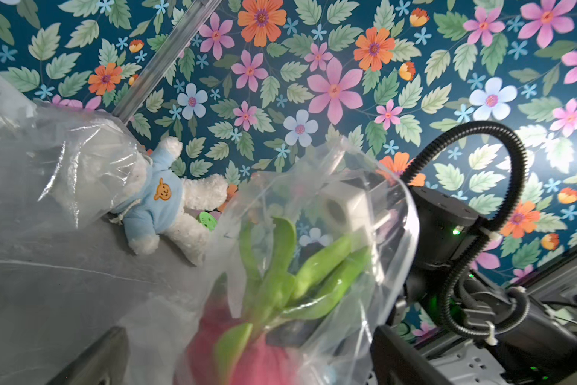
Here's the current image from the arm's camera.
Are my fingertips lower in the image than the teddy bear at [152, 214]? yes
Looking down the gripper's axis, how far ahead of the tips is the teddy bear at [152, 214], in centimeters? roughly 31.7 centimeters
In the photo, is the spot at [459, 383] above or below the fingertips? below
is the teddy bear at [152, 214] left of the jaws yes
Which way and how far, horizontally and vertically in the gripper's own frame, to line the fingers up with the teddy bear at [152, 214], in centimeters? left by 17.8 centimeters; down by 14.0 centimeters
